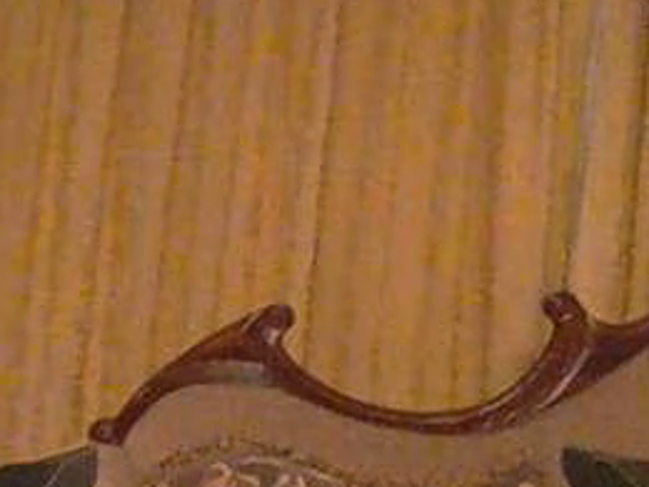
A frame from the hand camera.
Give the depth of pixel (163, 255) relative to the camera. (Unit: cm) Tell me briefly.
In this image, the depth of pixel (163, 255) is roughly 246.1 centimeters.
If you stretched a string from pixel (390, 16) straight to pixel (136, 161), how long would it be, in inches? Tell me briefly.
Straight-line distance, pixel (390, 16) to pixel (136, 161): 28.8 inches.
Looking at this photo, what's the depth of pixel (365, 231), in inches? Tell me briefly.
Pixel (365, 231) sits 97.2 inches from the camera.
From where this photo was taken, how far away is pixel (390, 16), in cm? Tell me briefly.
The estimated depth of pixel (390, 16) from the camera is 245.6 centimeters.
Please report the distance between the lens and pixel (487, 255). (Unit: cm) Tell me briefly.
Pixel (487, 255) sits 246.9 centimeters from the camera.
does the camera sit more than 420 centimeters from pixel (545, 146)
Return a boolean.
False
